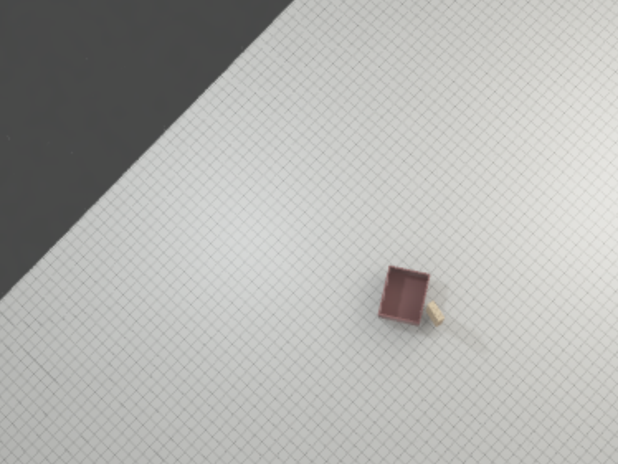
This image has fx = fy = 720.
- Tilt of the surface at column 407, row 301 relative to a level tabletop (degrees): 0
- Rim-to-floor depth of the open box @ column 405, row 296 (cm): 3
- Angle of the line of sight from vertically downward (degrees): 16
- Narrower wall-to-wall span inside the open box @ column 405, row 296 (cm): 6
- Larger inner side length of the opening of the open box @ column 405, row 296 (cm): 8
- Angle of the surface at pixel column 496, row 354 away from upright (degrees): 90
